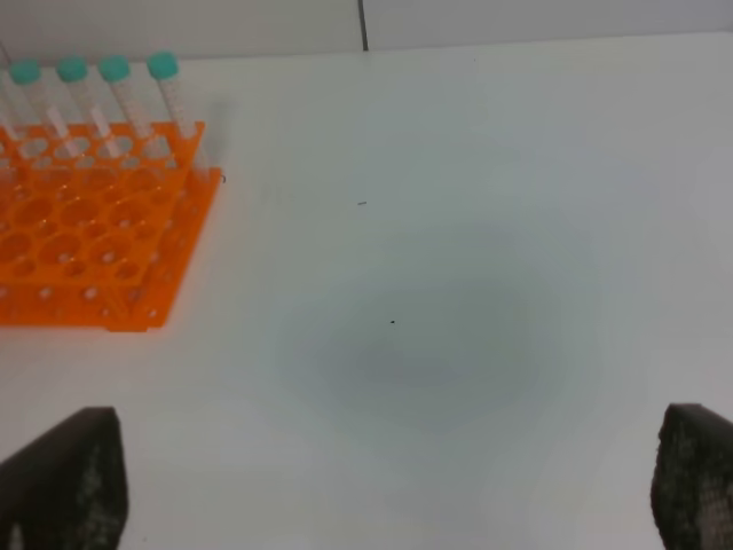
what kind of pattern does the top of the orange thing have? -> it's covered in rows of round holes.
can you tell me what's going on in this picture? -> an orange rack holding clear tubes with teal caps sits at the left of a mostly empty pale surface, with dark gripper fingers at the bottom corners.
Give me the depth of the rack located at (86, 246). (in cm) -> 46.7 cm.
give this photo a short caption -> orange tube rack on a pale tabletop
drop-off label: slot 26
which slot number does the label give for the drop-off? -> the label says slot 26.
